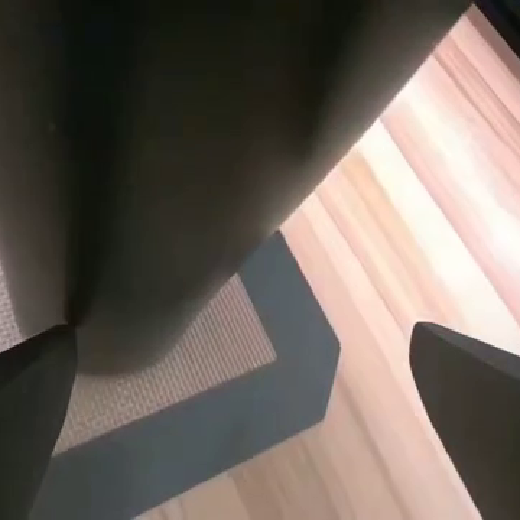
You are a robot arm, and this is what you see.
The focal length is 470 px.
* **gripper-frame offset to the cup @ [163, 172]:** Left: 1.5 centimeters, up: 4.6 centimeters and back: 3.8 centimeters
